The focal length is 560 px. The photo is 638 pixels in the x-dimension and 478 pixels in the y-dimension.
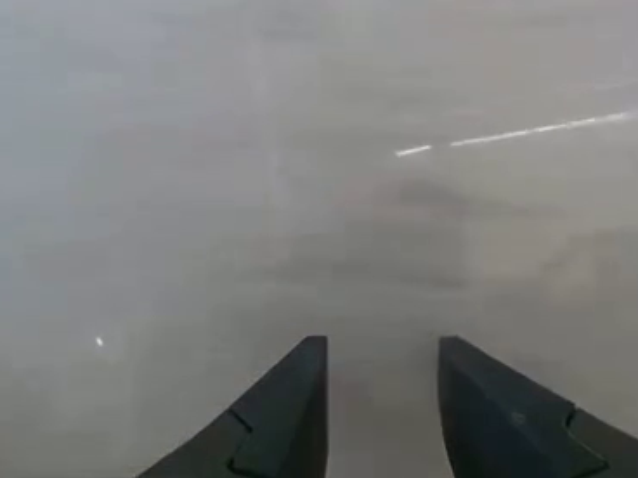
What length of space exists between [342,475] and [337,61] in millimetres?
85

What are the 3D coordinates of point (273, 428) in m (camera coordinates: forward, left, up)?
(0.068, 0.006, -0.023)

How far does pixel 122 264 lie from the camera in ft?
0.40

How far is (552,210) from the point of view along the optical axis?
0.365 feet

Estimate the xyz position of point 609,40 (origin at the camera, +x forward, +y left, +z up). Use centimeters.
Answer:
(11.1, -5.7, 3.9)

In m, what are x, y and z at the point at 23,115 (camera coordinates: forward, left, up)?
(0.125, 0.063, 0.026)

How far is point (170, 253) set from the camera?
0.12 m

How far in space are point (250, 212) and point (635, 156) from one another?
78 mm

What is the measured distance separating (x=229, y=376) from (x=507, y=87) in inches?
3.22

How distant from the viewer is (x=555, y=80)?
0.366ft

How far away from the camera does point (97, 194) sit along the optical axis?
0.12 m

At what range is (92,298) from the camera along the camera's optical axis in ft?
0.40

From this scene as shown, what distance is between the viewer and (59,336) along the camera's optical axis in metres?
0.12

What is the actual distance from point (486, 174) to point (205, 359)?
69 millimetres

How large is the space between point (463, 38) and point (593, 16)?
2.6cm

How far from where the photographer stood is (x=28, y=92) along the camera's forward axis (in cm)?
12.5

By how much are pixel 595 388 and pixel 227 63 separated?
100 millimetres

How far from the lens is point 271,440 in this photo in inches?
2.54
